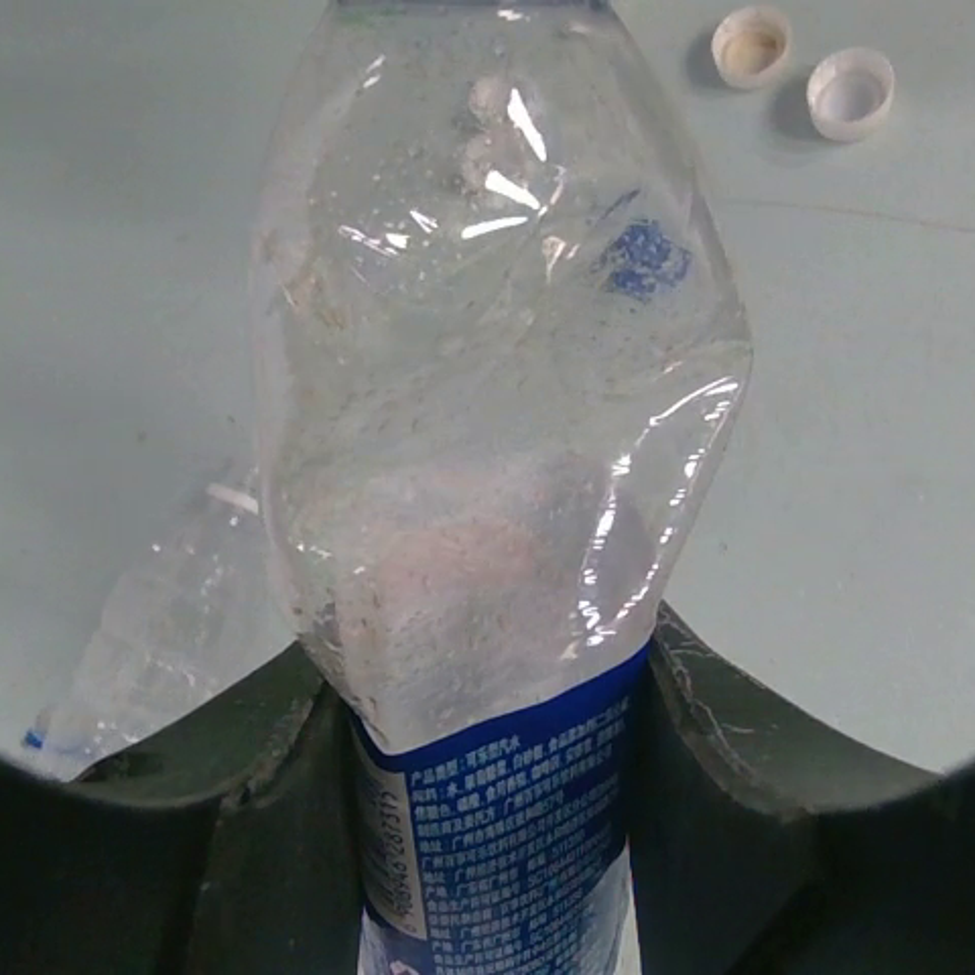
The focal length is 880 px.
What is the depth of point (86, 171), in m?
0.486
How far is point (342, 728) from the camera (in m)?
0.092
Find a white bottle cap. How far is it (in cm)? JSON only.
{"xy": [854, 82], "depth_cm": 33.6}
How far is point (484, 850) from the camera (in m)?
0.101
